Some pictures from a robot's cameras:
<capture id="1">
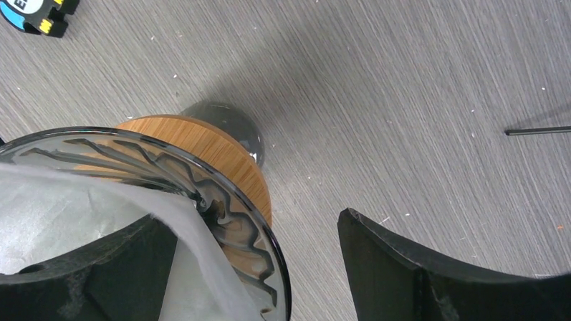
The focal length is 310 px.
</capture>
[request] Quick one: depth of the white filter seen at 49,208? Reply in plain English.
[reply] The white filter seen at 49,208 has a depth from the camera of 10.1 centimetres.
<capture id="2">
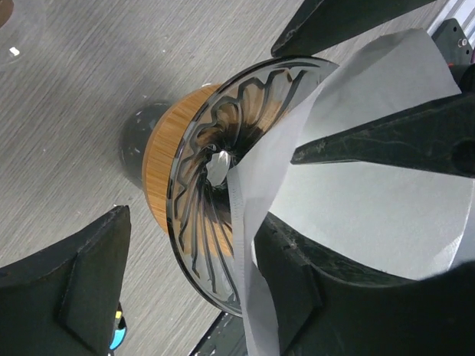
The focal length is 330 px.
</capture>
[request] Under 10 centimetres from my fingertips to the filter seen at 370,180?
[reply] yep
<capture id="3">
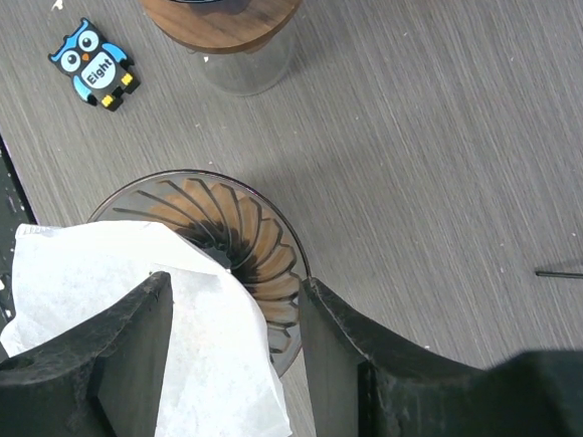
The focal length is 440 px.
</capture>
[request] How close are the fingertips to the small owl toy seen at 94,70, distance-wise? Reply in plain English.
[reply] Measured from the fingertips, the small owl toy seen at 94,70 is 29.7 centimetres away.
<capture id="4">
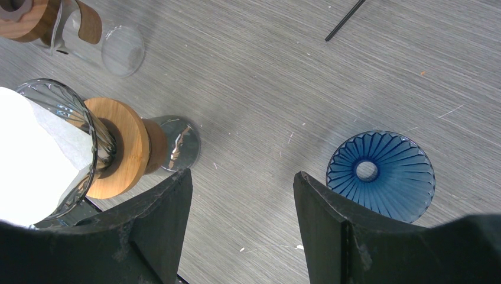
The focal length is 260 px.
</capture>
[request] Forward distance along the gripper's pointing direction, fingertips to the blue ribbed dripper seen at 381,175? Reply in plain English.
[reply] Only counting the approach direction, the blue ribbed dripper seen at 381,175 is forward of the fingertip plane by 8.5 centimetres.
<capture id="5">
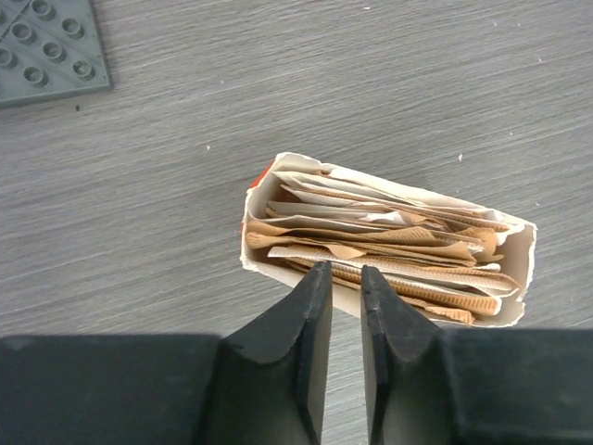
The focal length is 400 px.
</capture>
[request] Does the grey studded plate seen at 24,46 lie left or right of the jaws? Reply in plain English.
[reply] To grasp the grey studded plate seen at 24,46, the jaws have to slide left.
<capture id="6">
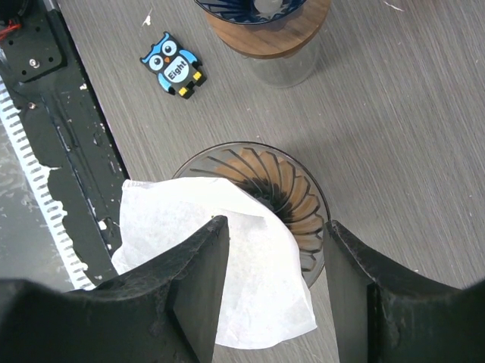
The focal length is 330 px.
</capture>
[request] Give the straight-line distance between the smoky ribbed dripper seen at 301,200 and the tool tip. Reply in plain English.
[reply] Right now, the smoky ribbed dripper seen at 301,200 is 6.1 centimetres from the gripper tips.
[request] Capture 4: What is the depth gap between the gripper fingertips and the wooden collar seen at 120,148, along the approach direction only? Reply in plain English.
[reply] The approach depth from the fingertips to the wooden collar seen at 120,148 is about 7.2 centimetres.
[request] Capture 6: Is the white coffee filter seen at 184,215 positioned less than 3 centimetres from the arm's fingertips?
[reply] nope
